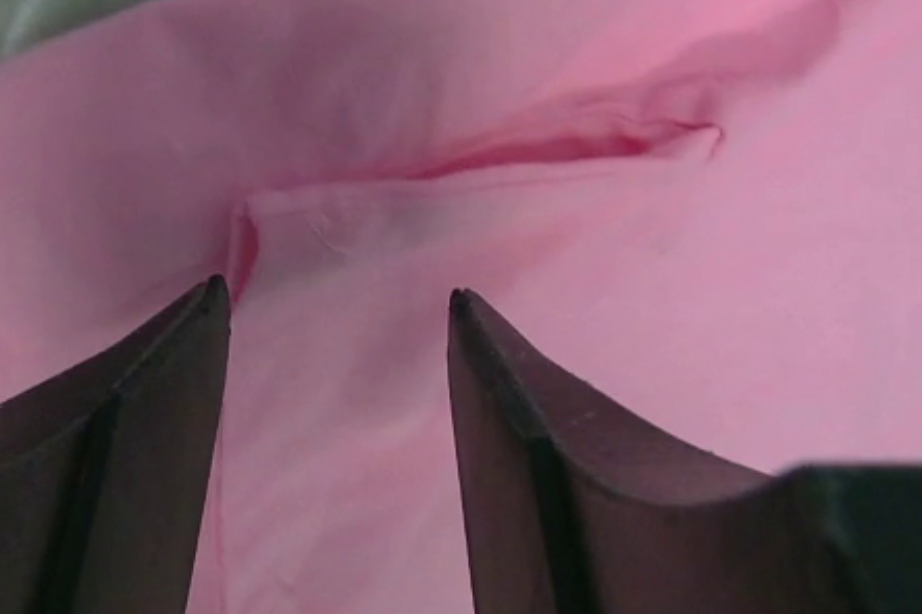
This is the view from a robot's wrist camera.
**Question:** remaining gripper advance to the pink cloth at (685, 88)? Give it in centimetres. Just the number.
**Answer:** 6.7

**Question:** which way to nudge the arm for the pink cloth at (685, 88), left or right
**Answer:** right

